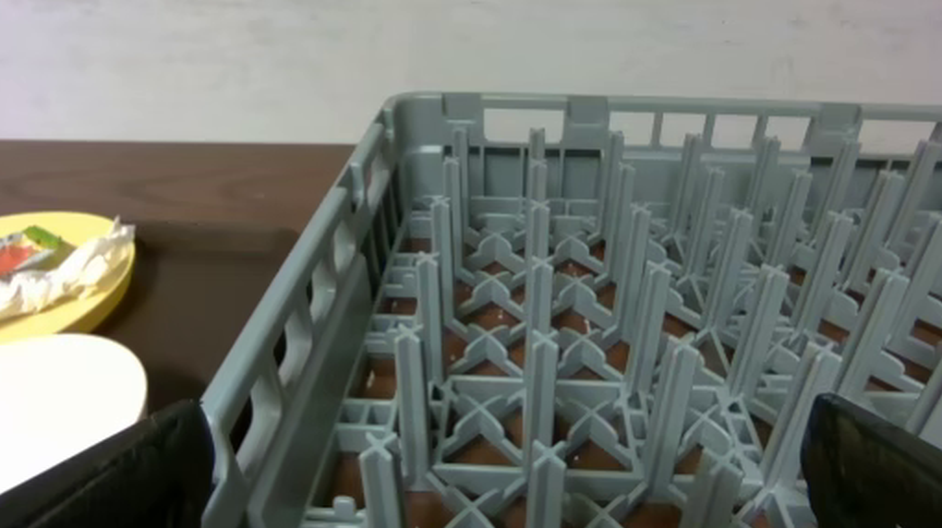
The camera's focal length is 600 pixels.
Q1. How far is the fingertip position from the pinkish-white bowl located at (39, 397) (mm)?
A1. 290mm

